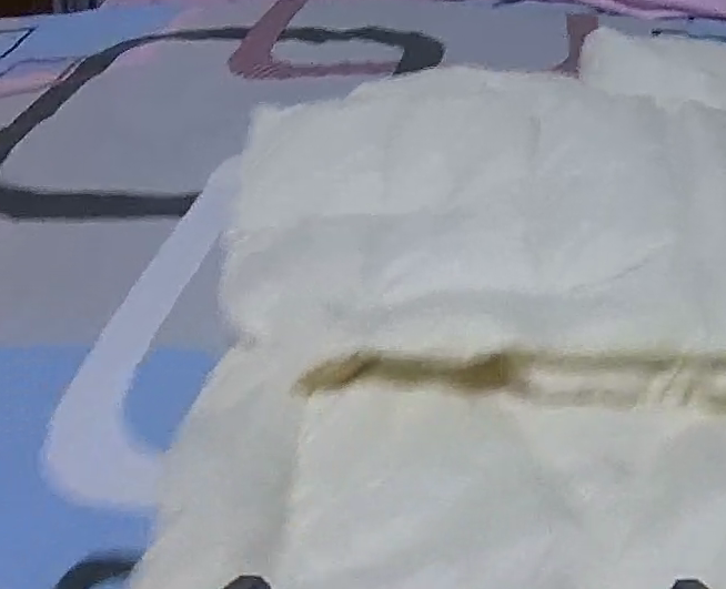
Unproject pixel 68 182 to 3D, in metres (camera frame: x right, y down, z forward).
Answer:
(-0.160, -0.063, 0.429)

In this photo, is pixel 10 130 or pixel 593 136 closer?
pixel 593 136

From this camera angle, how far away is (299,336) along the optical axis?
0.914 ft

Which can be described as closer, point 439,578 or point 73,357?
point 439,578

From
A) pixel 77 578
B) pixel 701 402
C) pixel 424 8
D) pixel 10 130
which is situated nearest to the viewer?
pixel 77 578

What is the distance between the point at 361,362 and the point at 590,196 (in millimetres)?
117

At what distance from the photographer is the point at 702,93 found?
40.8cm

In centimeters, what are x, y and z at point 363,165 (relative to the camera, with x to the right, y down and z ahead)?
(0.0, -5.6, 36.1)

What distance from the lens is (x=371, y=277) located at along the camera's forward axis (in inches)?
11.88

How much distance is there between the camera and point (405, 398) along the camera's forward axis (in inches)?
10.30

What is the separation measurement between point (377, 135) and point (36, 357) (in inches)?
7.04

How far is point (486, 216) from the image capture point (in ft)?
1.049

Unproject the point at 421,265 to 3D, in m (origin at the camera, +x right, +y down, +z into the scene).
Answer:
(0.021, -0.011, 0.305)

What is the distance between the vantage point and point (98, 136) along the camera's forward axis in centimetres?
46.9

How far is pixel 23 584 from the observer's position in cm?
23.0

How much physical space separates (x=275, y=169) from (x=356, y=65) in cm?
20.2

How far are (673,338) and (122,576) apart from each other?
0.614 ft

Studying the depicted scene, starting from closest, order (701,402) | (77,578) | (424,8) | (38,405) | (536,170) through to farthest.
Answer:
(77,578), (701,402), (38,405), (536,170), (424,8)

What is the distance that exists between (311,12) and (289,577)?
1.672ft

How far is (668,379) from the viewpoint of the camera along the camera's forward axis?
258mm

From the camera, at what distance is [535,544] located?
21.2 cm

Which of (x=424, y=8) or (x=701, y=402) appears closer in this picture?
(x=701, y=402)

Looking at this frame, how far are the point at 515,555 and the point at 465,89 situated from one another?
0.261 metres
